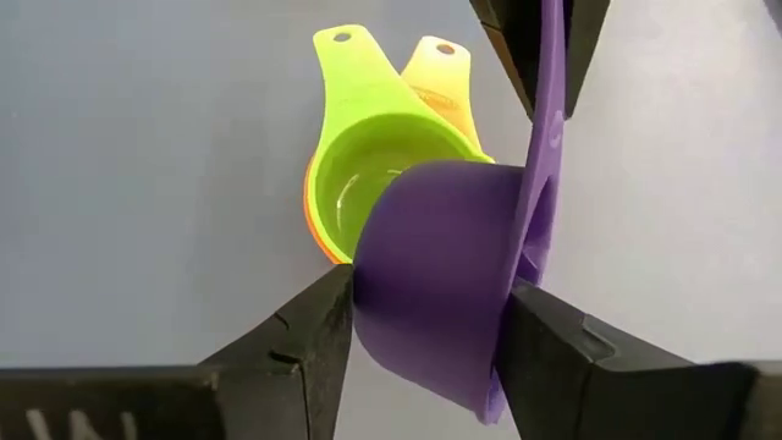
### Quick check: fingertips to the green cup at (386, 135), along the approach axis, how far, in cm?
8cm from the fingertips.

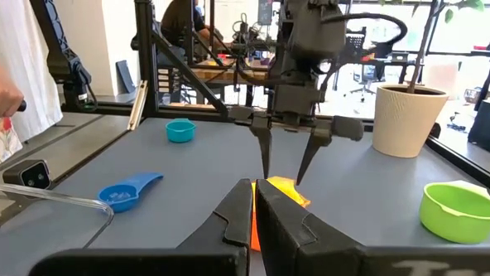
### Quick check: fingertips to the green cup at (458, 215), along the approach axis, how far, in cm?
18cm from the fingertips.

